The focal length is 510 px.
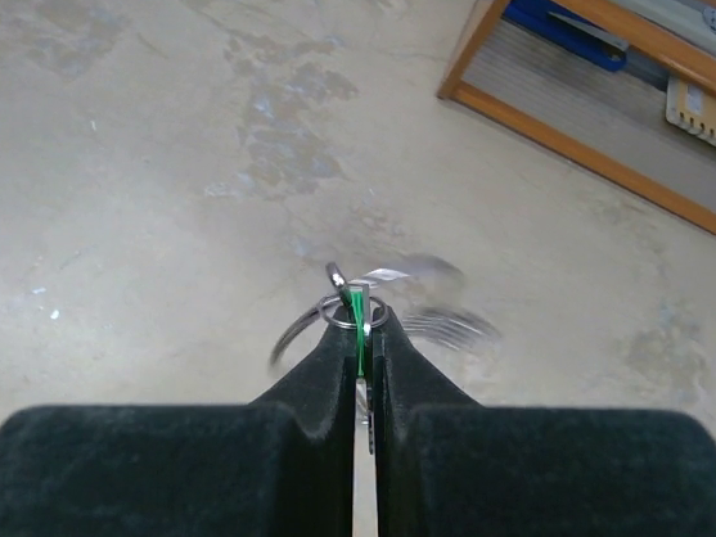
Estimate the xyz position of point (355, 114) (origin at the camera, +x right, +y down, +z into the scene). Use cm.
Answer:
(-0.2, -14.1, 46.3)

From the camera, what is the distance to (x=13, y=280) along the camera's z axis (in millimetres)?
369

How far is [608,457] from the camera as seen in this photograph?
0.105 feet

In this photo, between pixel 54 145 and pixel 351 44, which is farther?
pixel 351 44

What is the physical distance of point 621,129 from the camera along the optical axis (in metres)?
0.518

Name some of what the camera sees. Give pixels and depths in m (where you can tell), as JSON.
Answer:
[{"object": "green-headed key", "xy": [359, 307], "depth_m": 0.135}, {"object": "keyring", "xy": [323, 312]}]

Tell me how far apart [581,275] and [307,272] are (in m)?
0.251

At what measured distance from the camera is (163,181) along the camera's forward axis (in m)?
0.411

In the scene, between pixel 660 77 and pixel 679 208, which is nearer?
pixel 679 208

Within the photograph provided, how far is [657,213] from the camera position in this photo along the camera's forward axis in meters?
0.496

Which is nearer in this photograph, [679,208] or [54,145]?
[54,145]

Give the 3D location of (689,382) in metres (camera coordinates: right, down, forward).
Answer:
(0.302, 0.104, 0.449)

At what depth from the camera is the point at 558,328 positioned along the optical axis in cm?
43.9

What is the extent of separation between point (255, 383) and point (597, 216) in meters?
0.352

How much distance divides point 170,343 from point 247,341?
2.20 inches

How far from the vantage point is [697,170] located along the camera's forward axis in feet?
1.713

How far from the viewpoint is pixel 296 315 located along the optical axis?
400mm

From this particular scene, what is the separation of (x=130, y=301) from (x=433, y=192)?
267 mm
